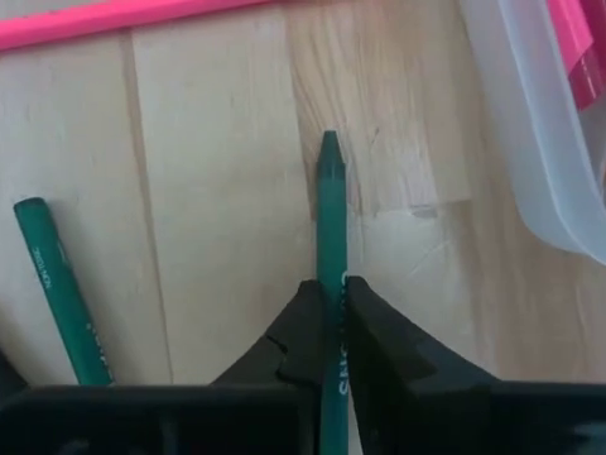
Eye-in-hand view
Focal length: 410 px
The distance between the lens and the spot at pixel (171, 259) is 9.5 centimetres.
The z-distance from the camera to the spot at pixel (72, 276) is 9.5 centimetres.
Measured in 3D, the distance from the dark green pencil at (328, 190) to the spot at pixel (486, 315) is 4.6 centimetres.
